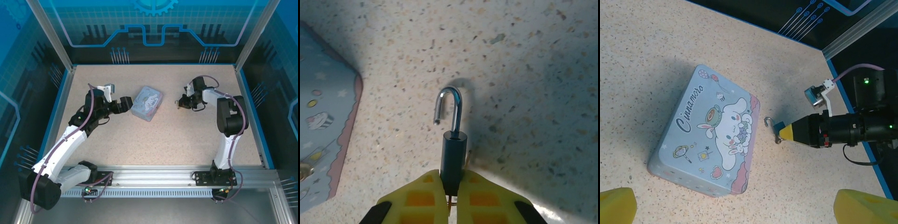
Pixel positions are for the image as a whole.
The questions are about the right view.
forward gap from the jaw tips along the gripper's pointing direction to the padlock at (x=772, y=130) - 34 centimetres
forward gap from the jaw tips along the gripper's pointing direction to the tin at (x=711, y=140) - 17 centimetres
left or right from the fingertips to the tin at (x=711, y=140) - Left
the padlock at (x=772, y=130) lateral side vs the fingertips - Right
